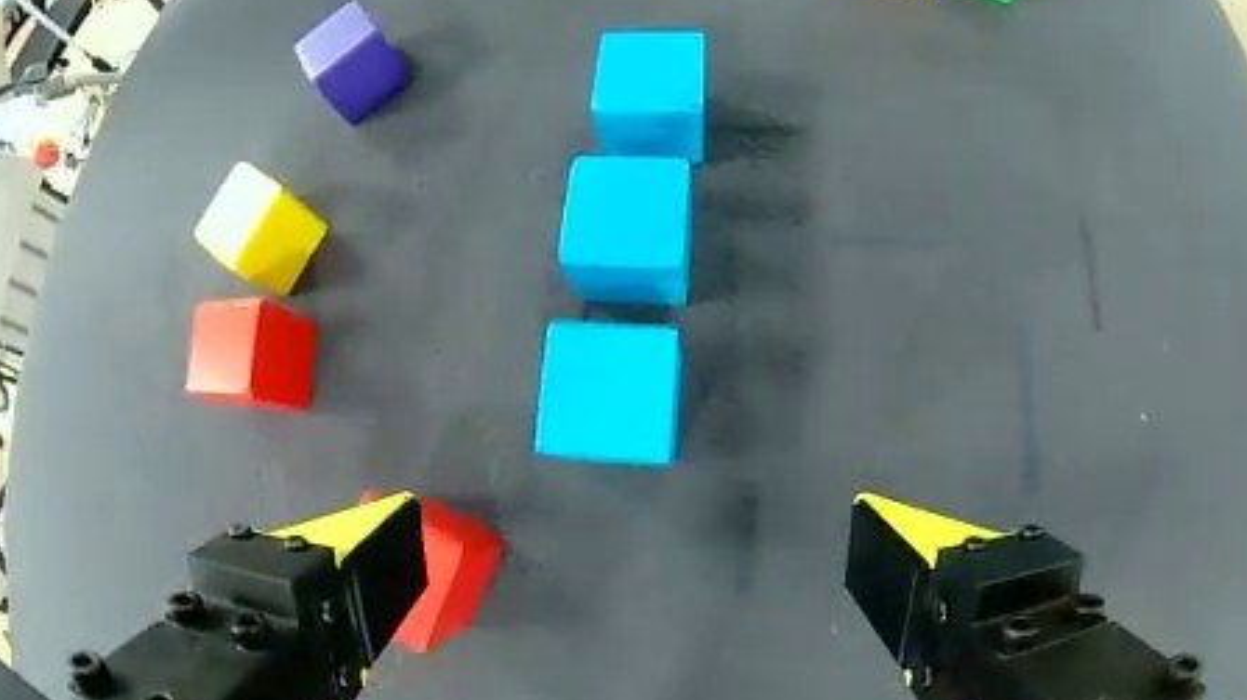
Measuring distance in pixels from the image's bottom edge, which of the blue cube at (612, 375) or the purple cube at (350, 59) is farther? the purple cube
If something struck the purple cube at (350, 59) on its left as seen in the photo, would the purple cube at (350, 59) move toward the middle or the edge of the frame? the middle
Starting at the blue cube at (612, 375) in the picture, which direction, left or right, leads horizontally to the purple cube at (350, 59)? left
If fog creeps into the image from the bottom edge, which of the purple cube at (350, 59) or the blue cube at (612, 375) is swallowed first? the blue cube
